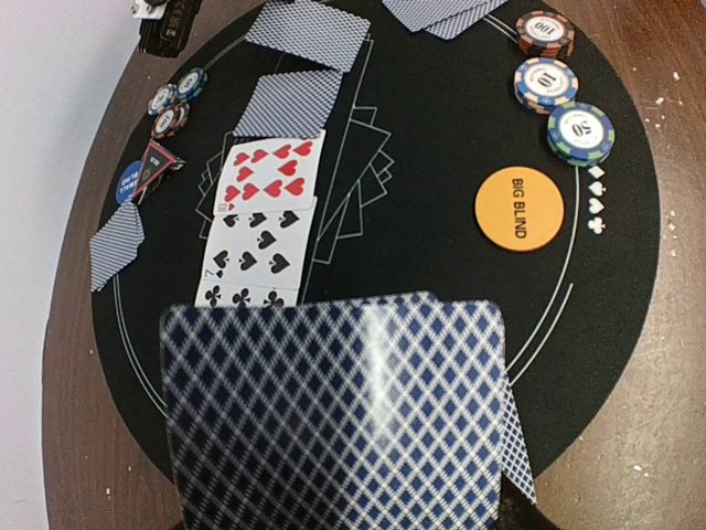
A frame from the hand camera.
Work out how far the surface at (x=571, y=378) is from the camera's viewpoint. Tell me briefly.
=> Roughly 159 millimeters from the viewpoint.
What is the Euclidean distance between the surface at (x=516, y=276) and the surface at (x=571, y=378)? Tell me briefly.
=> 59 millimeters or so.
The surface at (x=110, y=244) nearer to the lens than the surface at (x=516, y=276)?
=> No
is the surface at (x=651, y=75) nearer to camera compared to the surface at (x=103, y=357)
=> Yes
